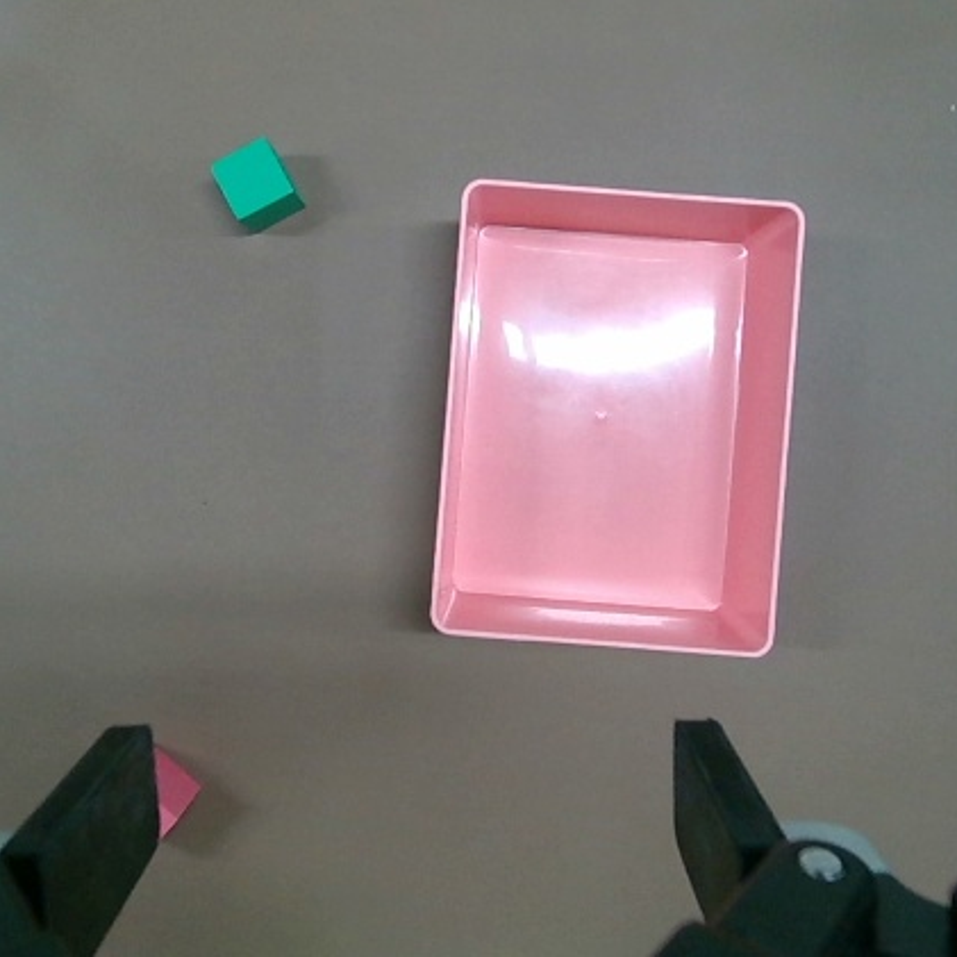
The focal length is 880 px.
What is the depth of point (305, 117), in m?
0.720
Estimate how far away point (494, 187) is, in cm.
62.3
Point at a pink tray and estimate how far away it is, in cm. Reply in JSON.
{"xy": [451, 435], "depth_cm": 63.9}
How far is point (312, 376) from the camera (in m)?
0.719
